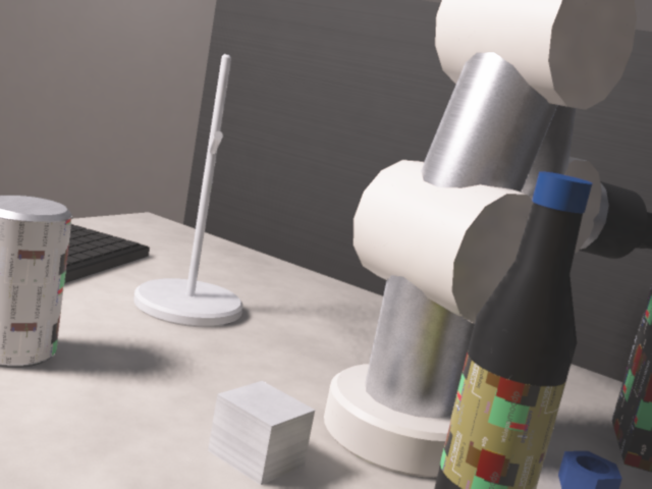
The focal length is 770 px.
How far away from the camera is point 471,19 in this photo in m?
0.538

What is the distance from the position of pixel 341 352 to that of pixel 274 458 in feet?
0.846

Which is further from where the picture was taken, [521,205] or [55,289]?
[55,289]

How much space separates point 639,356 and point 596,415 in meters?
0.085

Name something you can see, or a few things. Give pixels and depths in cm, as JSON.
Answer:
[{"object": "bottle", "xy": [520, 352], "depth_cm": 43.4}, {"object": "nut", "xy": [582, 468], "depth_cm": 56.1}]

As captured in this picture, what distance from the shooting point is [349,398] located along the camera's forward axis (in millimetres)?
567

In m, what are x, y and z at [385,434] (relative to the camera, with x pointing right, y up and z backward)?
(0.042, -0.133, -0.538)

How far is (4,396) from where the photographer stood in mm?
545

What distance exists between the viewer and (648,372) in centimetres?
62.0

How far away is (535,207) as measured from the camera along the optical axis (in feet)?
1.444

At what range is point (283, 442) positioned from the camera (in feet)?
1.650

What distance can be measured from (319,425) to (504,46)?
31.0cm

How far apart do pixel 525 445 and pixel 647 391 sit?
21.6cm

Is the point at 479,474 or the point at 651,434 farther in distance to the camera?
the point at 651,434

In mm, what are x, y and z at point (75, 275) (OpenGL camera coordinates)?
(-262, -33, -807)

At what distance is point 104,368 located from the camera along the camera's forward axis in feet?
2.034

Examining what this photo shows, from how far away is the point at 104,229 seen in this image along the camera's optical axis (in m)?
1.026
